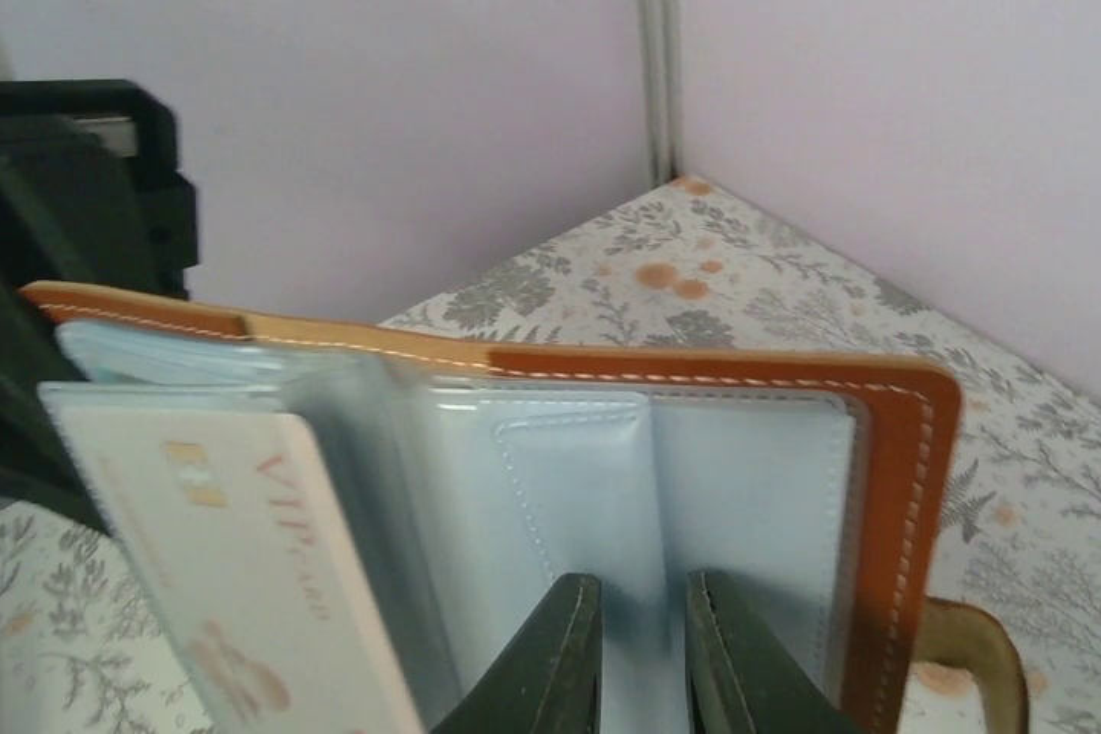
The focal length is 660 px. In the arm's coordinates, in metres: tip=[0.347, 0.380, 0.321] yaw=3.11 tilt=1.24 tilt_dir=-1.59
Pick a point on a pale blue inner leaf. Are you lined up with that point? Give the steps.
Pale blue inner leaf: at (737, 490)
Going straight down, the gripper lands at: (652, 606)
Gap right in the picture: about 0.013 m
Gap up in the picture: about 0.005 m
Picture right, in the arm's axes = (cos(yaw), sin(yaw)) = (cos(3.11), sin(3.11)) = (-1.000, 0.032)
Picture up, in the arm's axes = (-sin(yaw), cos(yaw)) = (-0.032, -1.000)
Move = gap right * picture right + gap up * picture up = 0.013 * (-1.000, 0.032) + 0.005 * (-0.032, -1.000) = (-0.013, -0.005) m
Target = tip + move = (0.347, 0.380) + (-0.013, -0.005) = (0.334, 0.375) m
Length of the move = sqrt((-0.013)^2 + (-0.005)^2) = 0.014 m
Lined up (within 0.02 m)? 0.014 < 0.02, so yes
